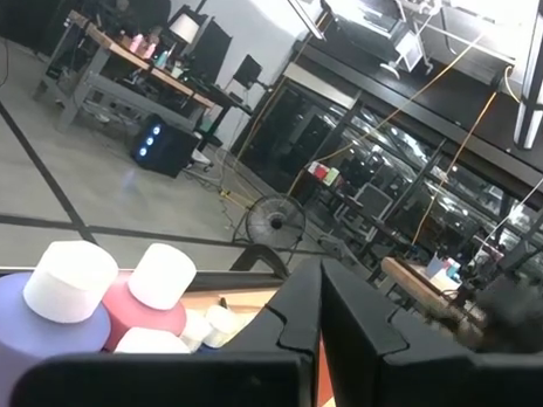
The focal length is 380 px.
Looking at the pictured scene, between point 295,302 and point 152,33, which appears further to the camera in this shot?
point 152,33

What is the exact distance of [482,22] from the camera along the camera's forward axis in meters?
3.463

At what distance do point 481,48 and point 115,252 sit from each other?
154.31 inches

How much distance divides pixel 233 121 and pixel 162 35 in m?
1.695

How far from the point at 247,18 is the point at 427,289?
13.002ft

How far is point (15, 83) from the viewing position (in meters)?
3.627

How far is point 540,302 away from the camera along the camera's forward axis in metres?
0.321

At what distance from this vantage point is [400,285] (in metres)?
1.913

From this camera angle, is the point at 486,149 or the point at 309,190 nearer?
the point at 486,149

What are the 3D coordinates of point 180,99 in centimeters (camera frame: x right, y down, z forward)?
(-89.7, -103.1, 382.4)

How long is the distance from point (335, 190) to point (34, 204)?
10.703ft

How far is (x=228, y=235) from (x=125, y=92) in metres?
1.596

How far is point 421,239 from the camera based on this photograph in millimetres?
4205

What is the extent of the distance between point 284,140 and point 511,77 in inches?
106.15

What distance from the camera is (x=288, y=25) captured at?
491.4cm

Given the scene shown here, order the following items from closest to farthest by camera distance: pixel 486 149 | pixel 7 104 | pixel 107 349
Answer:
pixel 107 349 → pixel 7 104 → pixel 486 149

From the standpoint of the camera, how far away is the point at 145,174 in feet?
11.925

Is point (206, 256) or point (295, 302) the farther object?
point (206, 256)

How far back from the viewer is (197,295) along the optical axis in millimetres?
521

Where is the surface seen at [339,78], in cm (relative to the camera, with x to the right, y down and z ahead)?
(89.7, -162.6, 490.9)

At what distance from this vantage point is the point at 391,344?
6.0 cm

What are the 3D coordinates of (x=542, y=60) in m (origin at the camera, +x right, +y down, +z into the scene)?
(1.661, -0.880, 2.220)

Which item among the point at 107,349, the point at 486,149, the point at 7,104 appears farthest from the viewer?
the point at 486,149
